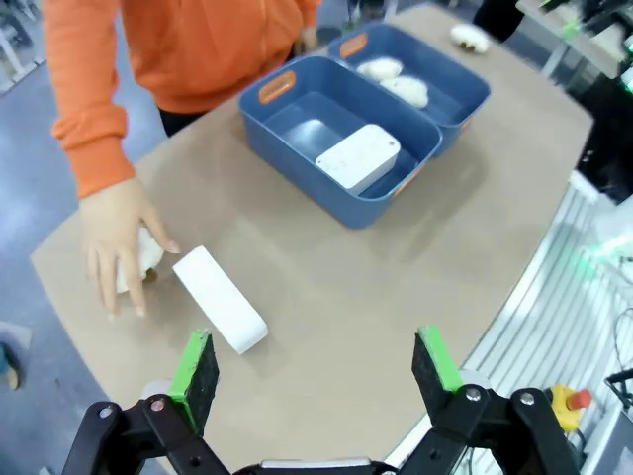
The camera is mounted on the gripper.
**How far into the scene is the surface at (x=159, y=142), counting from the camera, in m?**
1.657m

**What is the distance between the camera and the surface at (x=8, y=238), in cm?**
136.4cm

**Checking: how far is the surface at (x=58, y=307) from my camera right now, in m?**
0.444m

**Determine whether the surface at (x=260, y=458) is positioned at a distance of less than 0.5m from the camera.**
yes

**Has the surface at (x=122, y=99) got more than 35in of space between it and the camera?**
yes

